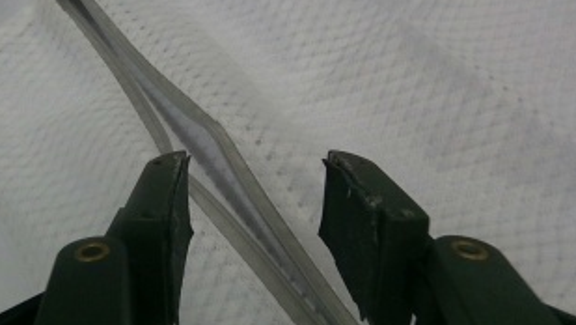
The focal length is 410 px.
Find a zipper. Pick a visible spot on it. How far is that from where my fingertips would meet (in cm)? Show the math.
Where the fingertips would meet: at (265, 202), depth ~ 11.2 cm
Zipper: at (265, 243), depth ~ 15.1 cm
Ahead = object depth - fingertip depth = 15.1 - 11.2 = 3.9 cm
Right of the fingertips ~ 0.3 cm
Down from the fingertips ~ 1.8 cm
Straight-line distance = sqrt(ahead**2 + right**2 + down**2) = sqrt(3.9**2 + 0.3**2 + 1.8**2) = 4.3 cm
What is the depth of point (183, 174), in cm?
9.9
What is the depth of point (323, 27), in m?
0.18
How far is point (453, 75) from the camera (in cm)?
16.4
